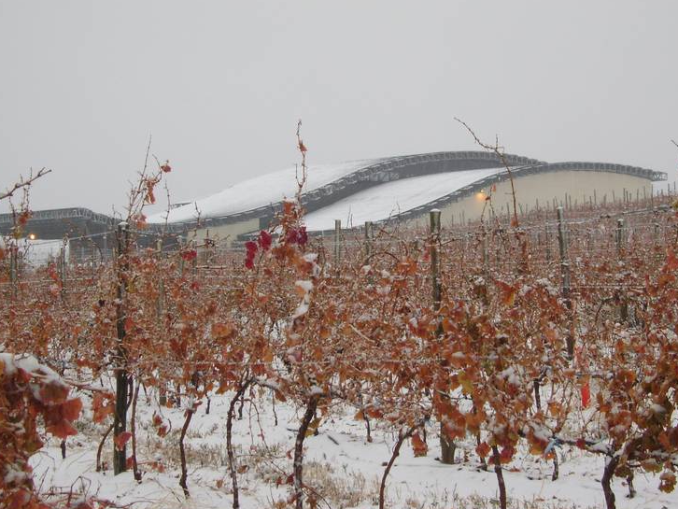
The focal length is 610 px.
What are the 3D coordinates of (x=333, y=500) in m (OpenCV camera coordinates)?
(-0.04, 1.91, 4.74)

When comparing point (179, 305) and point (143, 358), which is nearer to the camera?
point (143, 358)

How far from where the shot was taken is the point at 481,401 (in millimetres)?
3123

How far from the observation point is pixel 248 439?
6.99 m

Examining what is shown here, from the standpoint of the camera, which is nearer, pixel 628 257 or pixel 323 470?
pixel 323 470

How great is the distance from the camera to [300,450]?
404 centimetres

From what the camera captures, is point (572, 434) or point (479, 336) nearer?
point (479, 336)

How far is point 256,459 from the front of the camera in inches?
232

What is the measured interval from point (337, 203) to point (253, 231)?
6.75m

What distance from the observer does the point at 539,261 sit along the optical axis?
11789 mm

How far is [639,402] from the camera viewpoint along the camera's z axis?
295 centimetres

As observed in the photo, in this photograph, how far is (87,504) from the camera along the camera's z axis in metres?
2.04

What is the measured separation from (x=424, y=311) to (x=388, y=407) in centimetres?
80

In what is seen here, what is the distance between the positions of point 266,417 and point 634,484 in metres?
4.54

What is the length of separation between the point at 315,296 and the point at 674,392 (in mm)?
2402

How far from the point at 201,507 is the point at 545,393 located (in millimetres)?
4944

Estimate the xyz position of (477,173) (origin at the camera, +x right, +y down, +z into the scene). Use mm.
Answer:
(8067, -4717, 35431)

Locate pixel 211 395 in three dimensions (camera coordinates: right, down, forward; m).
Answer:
(-1.92, 2.12, 9.20)

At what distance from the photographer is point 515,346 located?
13.0 feet

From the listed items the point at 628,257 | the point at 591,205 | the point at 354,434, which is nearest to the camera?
the point at 354,434

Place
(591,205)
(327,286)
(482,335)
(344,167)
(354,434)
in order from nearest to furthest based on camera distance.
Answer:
(482,335) < (327,286) < (354,434) < (591,205) < (344,167)

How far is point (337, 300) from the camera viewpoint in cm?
582

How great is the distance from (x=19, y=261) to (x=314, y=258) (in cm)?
954
